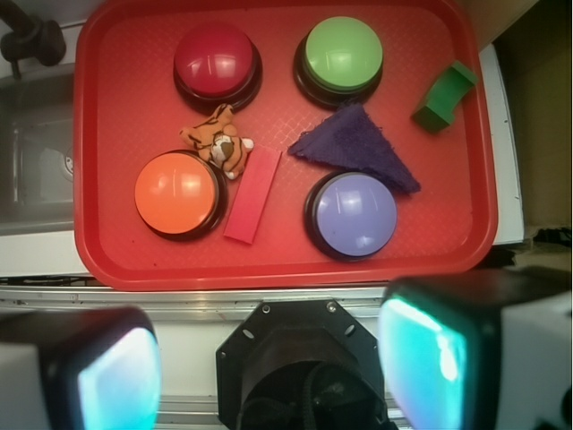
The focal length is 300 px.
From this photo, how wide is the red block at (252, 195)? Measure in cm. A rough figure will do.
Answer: 3 centimeters
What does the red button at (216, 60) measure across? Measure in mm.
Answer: 74 millimeters
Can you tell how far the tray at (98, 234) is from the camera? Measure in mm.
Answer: 280 millimeters
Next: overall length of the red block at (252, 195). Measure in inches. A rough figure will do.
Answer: 4 inches
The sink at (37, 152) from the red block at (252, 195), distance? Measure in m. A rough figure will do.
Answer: 0.25 meters
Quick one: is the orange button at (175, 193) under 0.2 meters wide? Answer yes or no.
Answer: Yes
